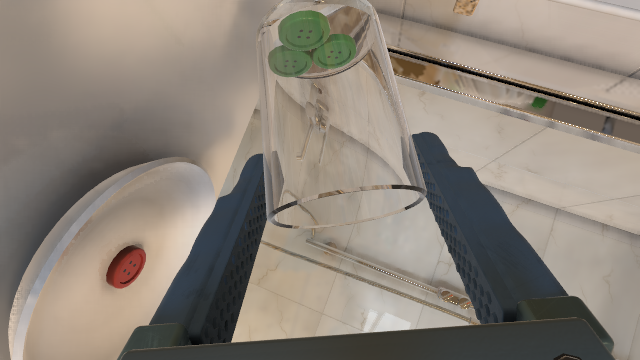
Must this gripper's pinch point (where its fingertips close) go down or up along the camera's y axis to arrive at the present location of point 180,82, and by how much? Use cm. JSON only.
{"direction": "up", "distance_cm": 3.3}

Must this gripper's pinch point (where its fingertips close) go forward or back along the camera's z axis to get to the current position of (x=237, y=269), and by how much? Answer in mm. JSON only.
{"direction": "back", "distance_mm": 61}

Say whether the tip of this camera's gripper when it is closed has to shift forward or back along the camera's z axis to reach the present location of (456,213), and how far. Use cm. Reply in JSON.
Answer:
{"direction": "back", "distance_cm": 6.4}

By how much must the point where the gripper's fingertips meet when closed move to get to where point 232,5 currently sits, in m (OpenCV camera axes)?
(-0.053, -0.076, 0.007)

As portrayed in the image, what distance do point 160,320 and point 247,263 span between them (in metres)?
0.035

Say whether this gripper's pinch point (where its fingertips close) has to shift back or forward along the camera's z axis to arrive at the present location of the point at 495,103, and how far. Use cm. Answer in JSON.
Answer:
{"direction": "forward", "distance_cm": 30.6}

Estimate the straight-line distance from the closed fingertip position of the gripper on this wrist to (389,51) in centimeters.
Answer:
39.6

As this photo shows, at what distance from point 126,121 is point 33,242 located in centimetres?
5.1

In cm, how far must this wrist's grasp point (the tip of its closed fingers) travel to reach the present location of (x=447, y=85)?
37.8

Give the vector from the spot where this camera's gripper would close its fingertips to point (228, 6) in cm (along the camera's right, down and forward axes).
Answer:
(-5.5, -7.4, 0.4)

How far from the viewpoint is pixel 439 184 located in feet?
0.390

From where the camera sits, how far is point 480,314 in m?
0.088

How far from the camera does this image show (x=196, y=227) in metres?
0.191

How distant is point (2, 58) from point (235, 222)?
7.4cm

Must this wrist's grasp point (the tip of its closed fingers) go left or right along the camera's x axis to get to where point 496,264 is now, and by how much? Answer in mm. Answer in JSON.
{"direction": "right", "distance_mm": 31}

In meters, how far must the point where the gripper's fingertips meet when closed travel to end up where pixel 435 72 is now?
0.383

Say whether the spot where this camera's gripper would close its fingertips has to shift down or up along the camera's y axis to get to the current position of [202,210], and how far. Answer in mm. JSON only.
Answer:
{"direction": "down", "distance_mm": 26}

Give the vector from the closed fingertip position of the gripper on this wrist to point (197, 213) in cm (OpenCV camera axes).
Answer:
(-7.5, 2.7, 1.9)

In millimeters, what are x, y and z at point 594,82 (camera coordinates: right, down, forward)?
(353, -125, 455)

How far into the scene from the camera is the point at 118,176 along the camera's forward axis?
0.121m
